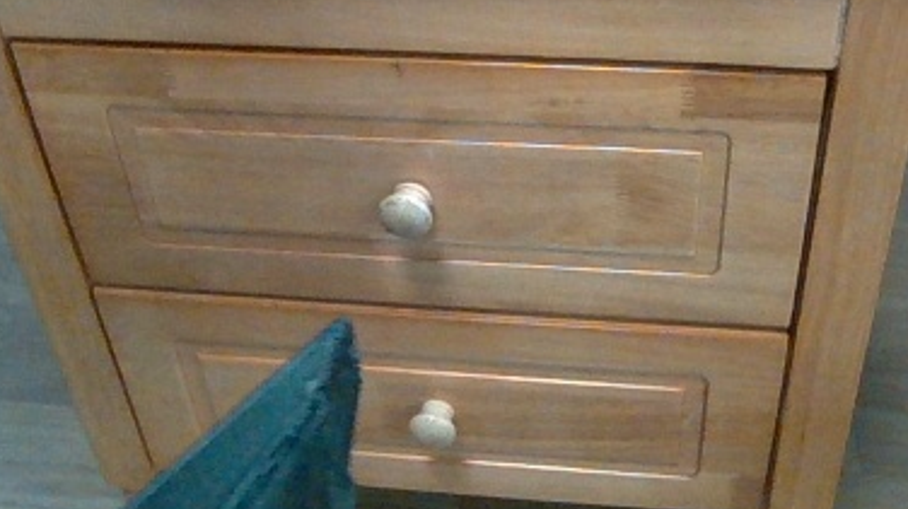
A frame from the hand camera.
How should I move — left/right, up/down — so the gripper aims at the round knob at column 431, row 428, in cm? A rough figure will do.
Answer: 8 left, 33 down
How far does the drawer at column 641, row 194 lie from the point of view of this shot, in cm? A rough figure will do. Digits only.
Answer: 44
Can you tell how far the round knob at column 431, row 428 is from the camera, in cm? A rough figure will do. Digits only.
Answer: 52
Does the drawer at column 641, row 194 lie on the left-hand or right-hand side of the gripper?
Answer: right
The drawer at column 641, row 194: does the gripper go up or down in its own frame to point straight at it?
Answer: down
